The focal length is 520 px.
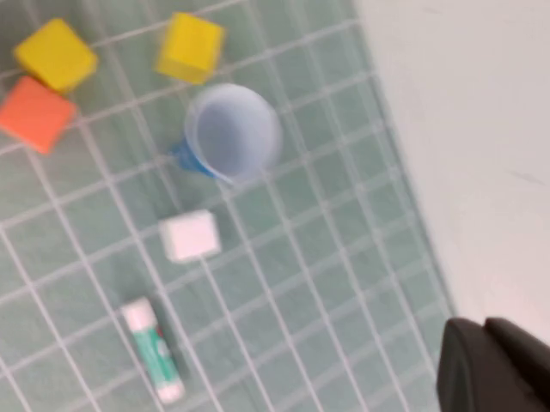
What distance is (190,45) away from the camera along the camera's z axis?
404 mm

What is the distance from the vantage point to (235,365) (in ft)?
1.48

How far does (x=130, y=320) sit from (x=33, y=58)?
0.20 metres

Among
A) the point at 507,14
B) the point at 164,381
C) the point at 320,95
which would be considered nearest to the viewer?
the point at 507,14

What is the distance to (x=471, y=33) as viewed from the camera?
0.37 metres

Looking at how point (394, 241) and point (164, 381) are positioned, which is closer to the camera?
point (164, 381)

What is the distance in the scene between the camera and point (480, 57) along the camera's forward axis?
0.37 meters

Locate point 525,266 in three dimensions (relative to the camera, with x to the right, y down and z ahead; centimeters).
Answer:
(19.5, 4.0, 39.9)

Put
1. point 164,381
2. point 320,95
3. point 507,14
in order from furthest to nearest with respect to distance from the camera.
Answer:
1. point 320,95
2. point 164,381
3. point 507,14

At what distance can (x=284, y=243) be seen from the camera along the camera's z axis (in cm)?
46.5

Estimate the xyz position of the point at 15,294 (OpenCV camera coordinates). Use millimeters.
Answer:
(-185, 59, 383)

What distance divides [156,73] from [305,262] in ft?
0.68

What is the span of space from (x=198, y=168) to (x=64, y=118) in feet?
0.34

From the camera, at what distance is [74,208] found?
0.40m

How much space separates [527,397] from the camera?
80 mm

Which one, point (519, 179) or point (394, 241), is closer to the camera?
point (519, 179)

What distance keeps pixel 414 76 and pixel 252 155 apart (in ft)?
0.57

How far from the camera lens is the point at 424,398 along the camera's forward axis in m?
0.53

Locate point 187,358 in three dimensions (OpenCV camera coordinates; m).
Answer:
(-0.067, 0.121, 0.434)

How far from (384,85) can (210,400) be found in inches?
12.69

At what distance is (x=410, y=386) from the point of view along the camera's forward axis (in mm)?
524

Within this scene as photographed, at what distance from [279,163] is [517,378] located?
1.262ft

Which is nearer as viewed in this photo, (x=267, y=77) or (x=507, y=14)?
(x=507, y=14)
